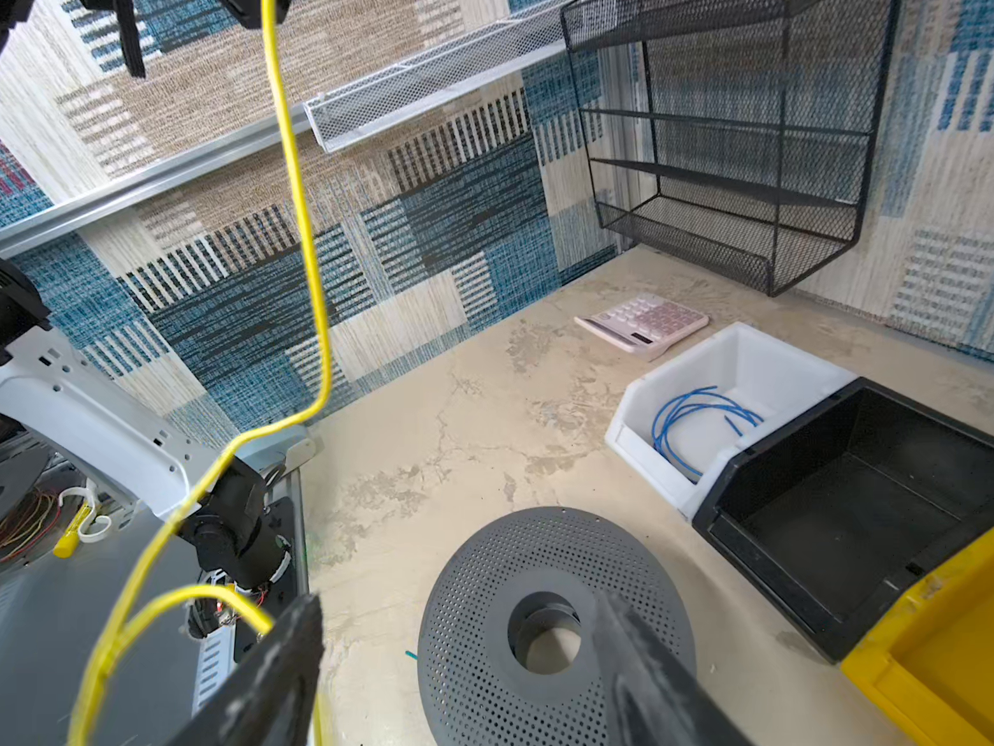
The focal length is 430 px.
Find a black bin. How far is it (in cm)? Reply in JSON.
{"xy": [841, 508], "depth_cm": 37.1}
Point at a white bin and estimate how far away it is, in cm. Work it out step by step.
Pixel: (764, 373)
Opposite edges: (637, 471), (786, 344)
Size in the image = sqrt((786 - 637)^2 + (471 - 344)^2) = 196 px
True size ≈ 18.8 cm
Distance = focal length * true size / size in the image = 430 * 18.8 / 196 = 41.2 cm
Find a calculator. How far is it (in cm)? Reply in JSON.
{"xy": [650, 322], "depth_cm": 60.5}
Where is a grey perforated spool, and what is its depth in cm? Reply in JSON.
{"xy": [505, 715], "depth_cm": 28.7}
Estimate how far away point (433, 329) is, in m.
0.830
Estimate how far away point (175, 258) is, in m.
0.634
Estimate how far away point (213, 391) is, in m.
0.738
